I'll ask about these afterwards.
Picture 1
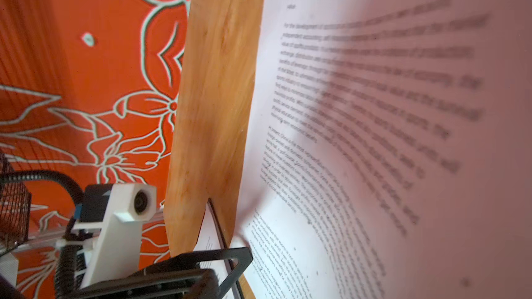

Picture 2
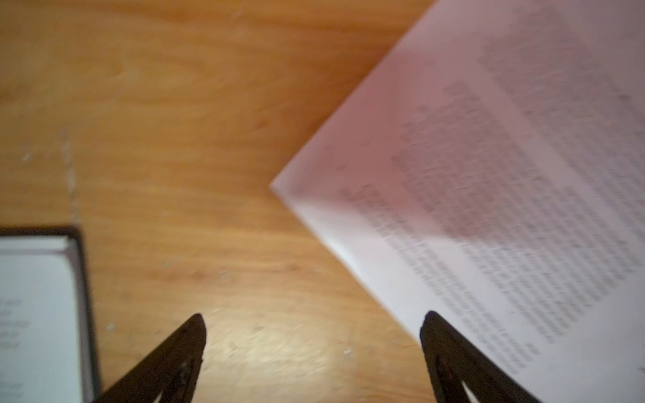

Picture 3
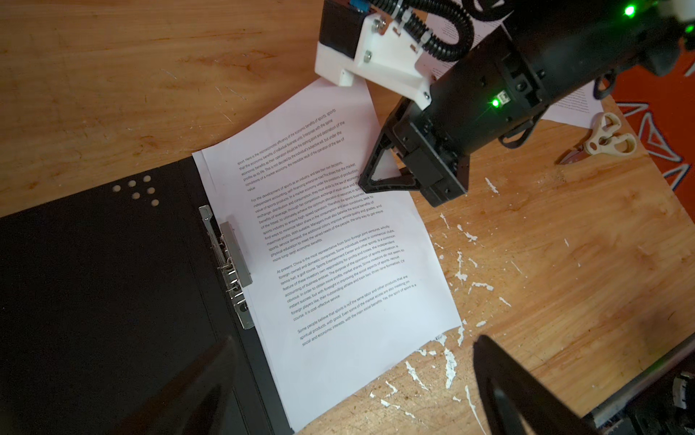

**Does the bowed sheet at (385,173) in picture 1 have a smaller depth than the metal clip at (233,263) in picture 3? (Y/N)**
Y.

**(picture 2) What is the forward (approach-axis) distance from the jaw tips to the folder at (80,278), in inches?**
About 1.8 inches.

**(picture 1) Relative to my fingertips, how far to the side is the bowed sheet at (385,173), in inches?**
1.9 inches right.

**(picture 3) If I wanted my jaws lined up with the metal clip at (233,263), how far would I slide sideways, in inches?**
5.0 inches left.

